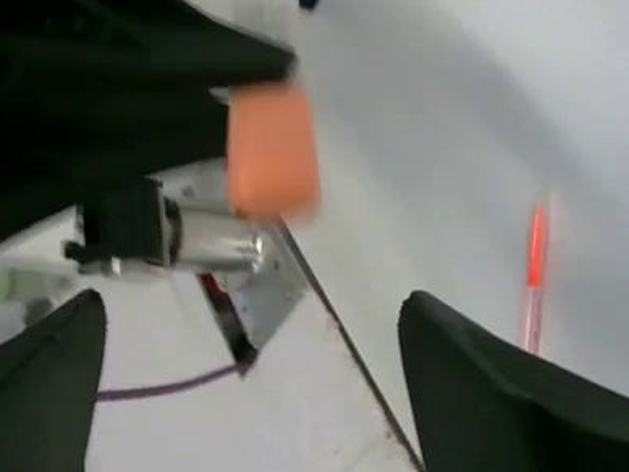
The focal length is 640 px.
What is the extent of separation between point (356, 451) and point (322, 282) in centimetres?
12.8

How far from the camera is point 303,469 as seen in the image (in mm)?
507

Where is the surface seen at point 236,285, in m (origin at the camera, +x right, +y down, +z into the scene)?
(-0.070, 0.044, 0.571)

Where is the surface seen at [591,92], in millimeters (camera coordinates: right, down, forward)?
(149, -78, 351)

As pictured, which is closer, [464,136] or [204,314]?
[464,136]

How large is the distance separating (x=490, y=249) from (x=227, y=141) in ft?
0.840

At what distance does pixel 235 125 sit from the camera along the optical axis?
16.3cm

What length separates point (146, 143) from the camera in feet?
0.553

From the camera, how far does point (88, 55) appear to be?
0.497ft

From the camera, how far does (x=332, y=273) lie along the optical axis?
49.9 cm

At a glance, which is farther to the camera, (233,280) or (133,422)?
(133,422)

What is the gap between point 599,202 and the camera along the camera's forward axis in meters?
0.347

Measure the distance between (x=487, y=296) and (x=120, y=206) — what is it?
26.4 centimetres

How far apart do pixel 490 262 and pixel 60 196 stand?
0.946 feet

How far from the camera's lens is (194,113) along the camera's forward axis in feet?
0.544

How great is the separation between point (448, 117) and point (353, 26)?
4.86 inches

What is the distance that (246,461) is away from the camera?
0.564m

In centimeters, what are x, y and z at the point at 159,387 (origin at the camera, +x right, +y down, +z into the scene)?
(-17.0, 16.4, 68.8)

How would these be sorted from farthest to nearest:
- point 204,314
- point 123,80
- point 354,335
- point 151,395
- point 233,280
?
1. point 151,395
2. point 204,314
3. point 233,280
4. point 354,335
5. point 123,80

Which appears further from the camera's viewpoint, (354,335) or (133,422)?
(133,422)

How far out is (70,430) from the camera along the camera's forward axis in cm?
11.7

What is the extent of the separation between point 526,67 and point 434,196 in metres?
0.099

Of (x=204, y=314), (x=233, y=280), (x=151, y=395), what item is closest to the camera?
(x=233, y=280)
